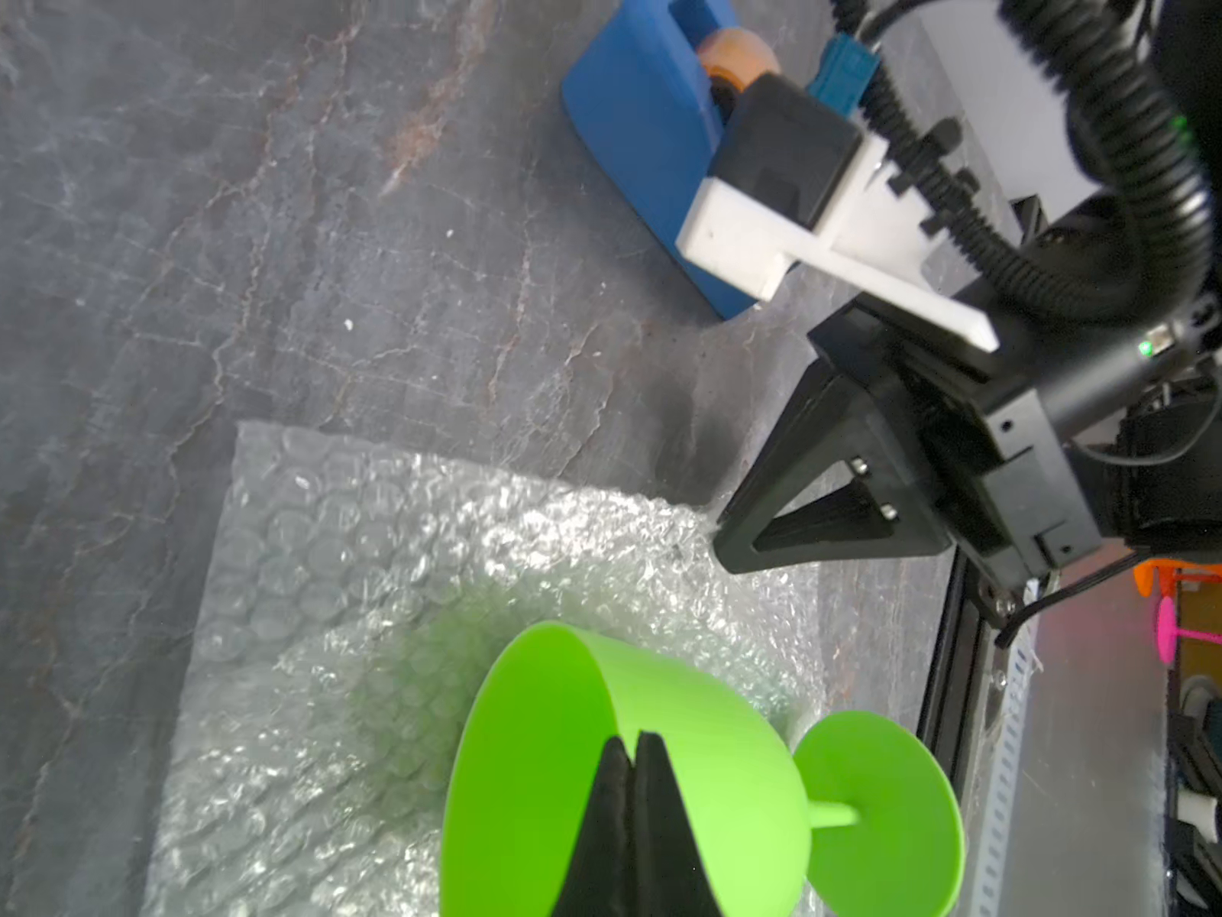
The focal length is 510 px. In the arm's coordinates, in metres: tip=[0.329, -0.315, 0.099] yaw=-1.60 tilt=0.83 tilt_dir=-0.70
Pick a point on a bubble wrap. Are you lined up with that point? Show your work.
Bubble wrap: at (385, 565)
Where the gripper would land if lowered vertically: (480, 665)
Error right in the image: about -0.030 m
Error up in the image: about 0.031 m
Image right, in the arm's axes = (cos(yaw), sin(yaw)) = (cos(-1.60), sin(-1.60)) = (-0.029, -1.000)
Image up, in the arm's axes = (-sin(yaw), cos(yaw)) = (1.000, -0.029)
Move = error right * image right + error up * image up = -0.030 * (-0.029, -1.000) + 0.031 * (1.000, -0.029) = (0.032, 0.029) m
New position = tip + move = (0.329, -0.315) + (0.032, 0.029) = (0.361, -0.286) m
Distance to move = sqrt(0.032^2 + 0.029^2) = 0.043 m
Lined up (within 0.02 m)? 0.043 >= 0.02, so no
